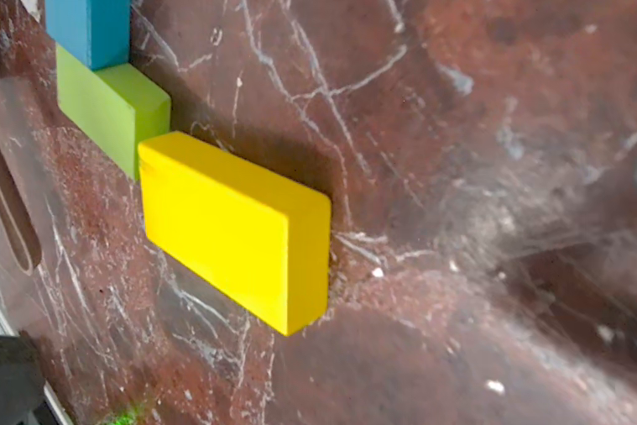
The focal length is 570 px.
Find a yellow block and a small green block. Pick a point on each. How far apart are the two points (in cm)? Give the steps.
Yellow block: at (232, 219), depth ≈ 13.6 cm
Small green block: at (114, 103), depth ≈ 16.9 cm
Gap in the image plane ≈ 4.7 cm
Depth gap = 16.9 - 13.6 = 3.3 cm
Distance = √(gap in the image plane² + depth gap²) = √(4.7² + 3.3²) = 5.7 cm
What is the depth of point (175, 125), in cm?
17.2
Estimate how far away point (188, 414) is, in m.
0.217
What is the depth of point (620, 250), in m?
0.088
